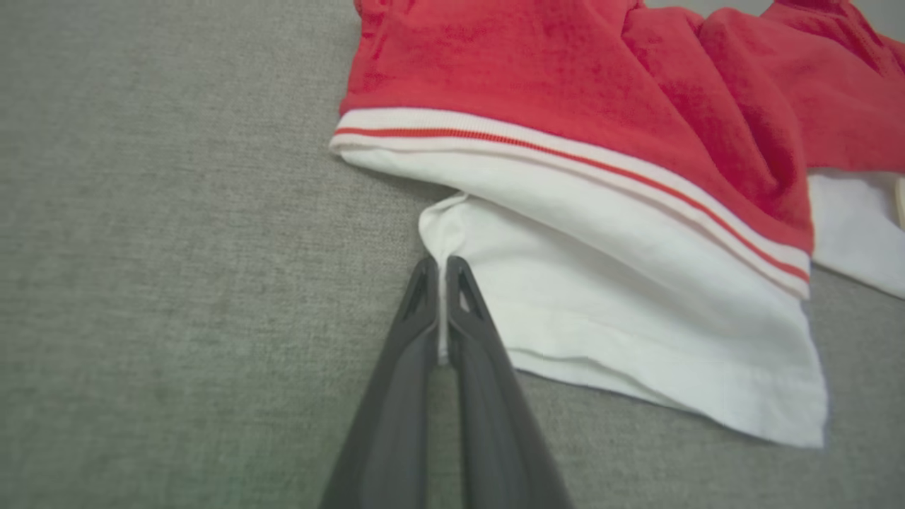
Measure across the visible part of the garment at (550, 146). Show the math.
Real size: about 17.6 cm
Edges: (348, 90), (813, 221)
Apparent size = sqrt((813 - 348)^2 + (221 - 90)^2) = 483 px
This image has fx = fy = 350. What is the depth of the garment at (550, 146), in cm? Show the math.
Depth = focal length * real size / apparent size = 350 * 17.6 / 483 = 12.8 cm
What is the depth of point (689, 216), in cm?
10.4
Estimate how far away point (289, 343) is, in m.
0.09
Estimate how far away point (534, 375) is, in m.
0.10
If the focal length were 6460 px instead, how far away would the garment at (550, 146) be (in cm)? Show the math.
Depth = focal length * real size / apparent size = 6460 * 17.6 / 483 = 235.4 cm
